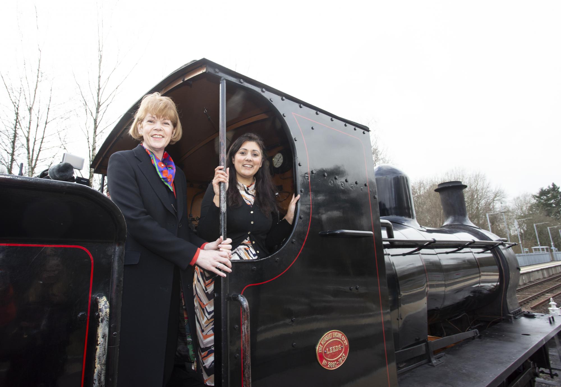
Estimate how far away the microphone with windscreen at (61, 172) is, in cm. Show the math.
Endpoints: (48, 172), (74, 172)
Actual size ≈ 10.9 cm
Size in pixels = 74 - 48 = 26 px
Focal length ≈ 330 px
Distance = focal length · actual size / size in pixels = 330 · 10.9 / 26 = 138.3 cm
